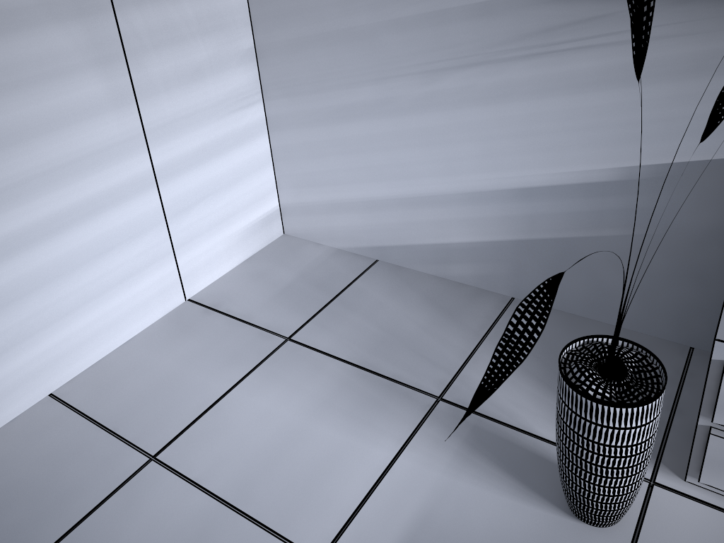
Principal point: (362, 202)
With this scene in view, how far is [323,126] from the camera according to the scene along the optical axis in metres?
2.51

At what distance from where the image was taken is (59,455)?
1817 mm

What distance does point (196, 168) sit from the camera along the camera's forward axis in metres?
2.40

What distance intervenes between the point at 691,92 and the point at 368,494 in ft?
4.54

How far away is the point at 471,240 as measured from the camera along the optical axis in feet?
7.65

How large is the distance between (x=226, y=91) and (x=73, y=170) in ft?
2.29

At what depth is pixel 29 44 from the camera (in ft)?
5.89

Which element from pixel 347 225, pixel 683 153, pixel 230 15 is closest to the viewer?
pixel 683 153

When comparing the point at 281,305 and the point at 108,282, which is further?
the point at 281,305

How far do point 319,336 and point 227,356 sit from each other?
0.32 m

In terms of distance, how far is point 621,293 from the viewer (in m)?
2.07

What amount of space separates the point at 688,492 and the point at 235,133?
194 cm

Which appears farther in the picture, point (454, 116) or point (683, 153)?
point (454, 116)

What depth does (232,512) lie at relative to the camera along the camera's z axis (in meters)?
1.60

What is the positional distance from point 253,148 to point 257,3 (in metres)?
0.59

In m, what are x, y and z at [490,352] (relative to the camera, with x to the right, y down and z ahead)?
(0.43, 0.50, 2.07)

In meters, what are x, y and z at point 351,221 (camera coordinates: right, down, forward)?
(-0.05, 0.08, 2.65)

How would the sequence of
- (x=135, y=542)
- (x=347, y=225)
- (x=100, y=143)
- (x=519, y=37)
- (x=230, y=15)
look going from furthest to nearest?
(x=347, y=225) > (x=230, y=15) > (x=100, y=143) > (x=519, y=37) > (x=135, y=542)

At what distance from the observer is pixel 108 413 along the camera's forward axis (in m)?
1.96

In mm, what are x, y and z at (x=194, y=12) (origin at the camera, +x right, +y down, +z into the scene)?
(-607, -689, 2262)

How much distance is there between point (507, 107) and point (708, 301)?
33.9 inches

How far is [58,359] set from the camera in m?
2.06

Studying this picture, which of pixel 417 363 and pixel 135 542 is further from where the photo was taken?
pixel 417 363
